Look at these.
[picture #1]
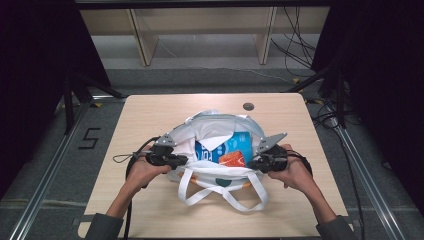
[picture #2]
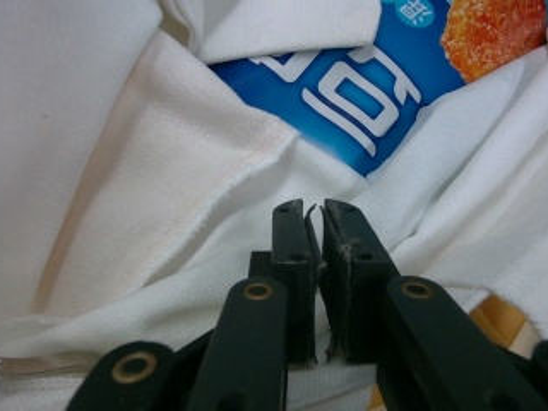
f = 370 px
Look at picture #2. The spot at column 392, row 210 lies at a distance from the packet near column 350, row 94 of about 5 cm.
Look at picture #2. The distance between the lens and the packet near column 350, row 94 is 14 cm.
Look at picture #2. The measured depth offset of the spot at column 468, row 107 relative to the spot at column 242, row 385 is 9 cm.
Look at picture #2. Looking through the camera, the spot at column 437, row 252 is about 11 cm away.
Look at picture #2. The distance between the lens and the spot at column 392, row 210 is 11 cm.
